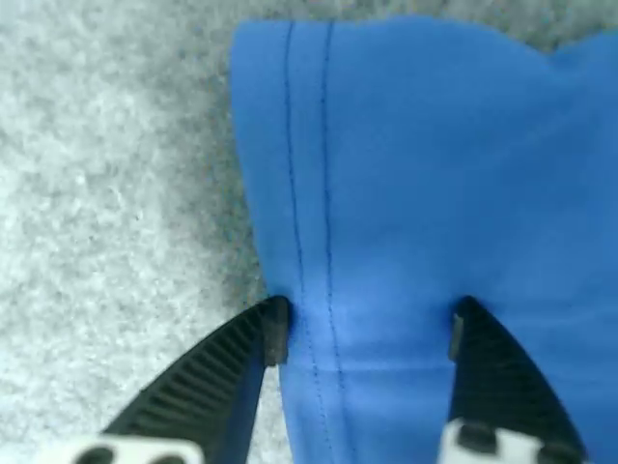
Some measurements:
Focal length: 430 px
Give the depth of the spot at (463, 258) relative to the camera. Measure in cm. 11
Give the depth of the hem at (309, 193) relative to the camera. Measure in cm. 10
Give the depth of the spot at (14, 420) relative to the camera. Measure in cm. 13
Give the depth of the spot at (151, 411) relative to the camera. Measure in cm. 9
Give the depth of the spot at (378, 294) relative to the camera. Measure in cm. 11
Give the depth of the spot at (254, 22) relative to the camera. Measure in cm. 8
